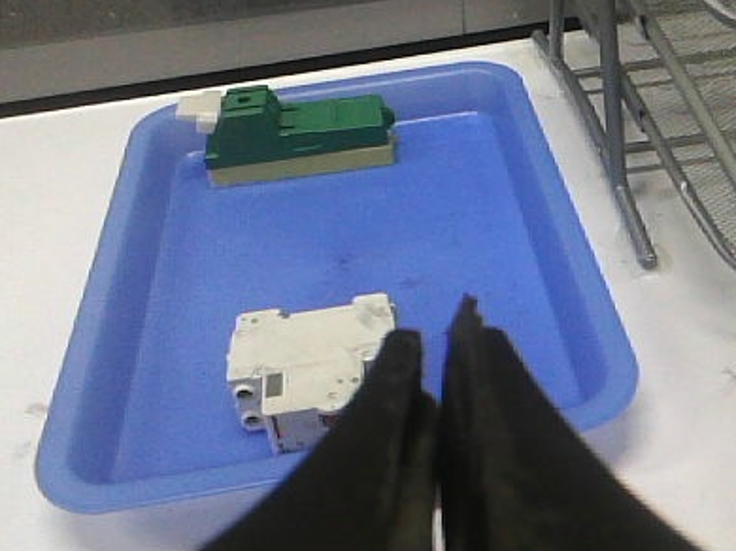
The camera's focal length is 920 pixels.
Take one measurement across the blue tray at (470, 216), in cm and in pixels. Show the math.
Real size: about 25.7 cm
Edges: (77, 321), (582, 231)
Apparent size = sqrt((582 - 77)^2 + (321 - 231)^2) = 513 px
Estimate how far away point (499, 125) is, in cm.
60.7
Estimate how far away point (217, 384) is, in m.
0.454
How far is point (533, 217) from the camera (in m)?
0.518
